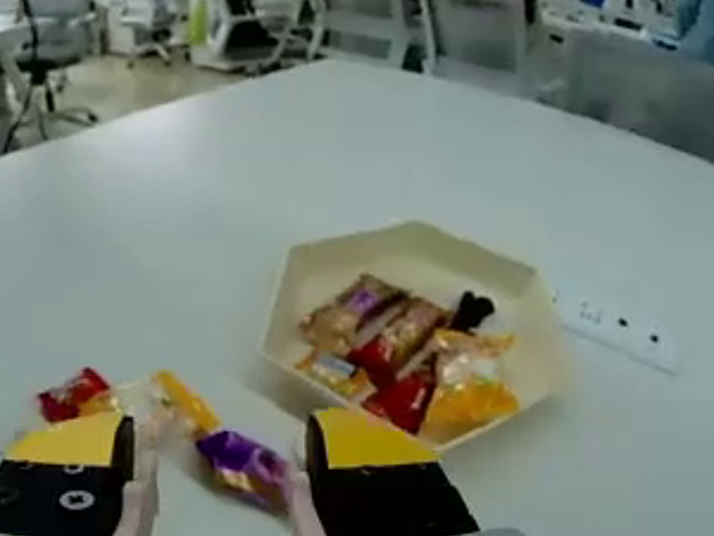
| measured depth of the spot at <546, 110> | 33.9 inches. |
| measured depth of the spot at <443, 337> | 12.6 inches. |
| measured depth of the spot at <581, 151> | 27.6 inches. |
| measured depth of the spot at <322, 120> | 27.8 inches. |
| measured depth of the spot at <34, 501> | 2.3 inches. |
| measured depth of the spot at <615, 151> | 28.4 inches. |
